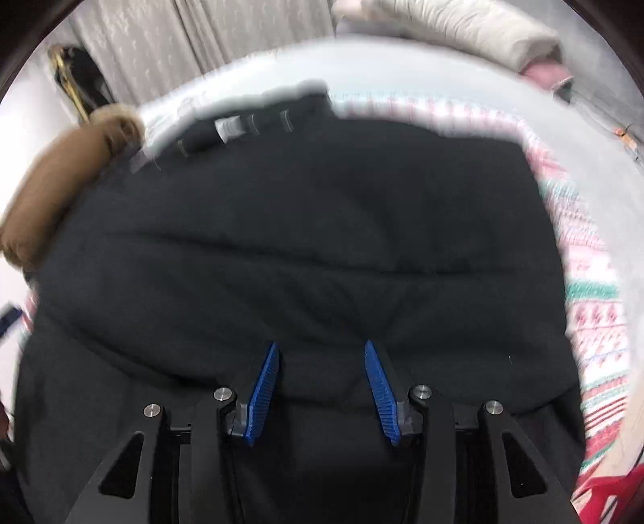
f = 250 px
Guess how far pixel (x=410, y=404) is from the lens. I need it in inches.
~3 inches
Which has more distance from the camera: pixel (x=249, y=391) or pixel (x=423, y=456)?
pixel (x=249, y=391)
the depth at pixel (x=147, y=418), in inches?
~2 inches
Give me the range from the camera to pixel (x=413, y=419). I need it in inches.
~3 inches
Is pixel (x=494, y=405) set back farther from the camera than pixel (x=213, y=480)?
yes
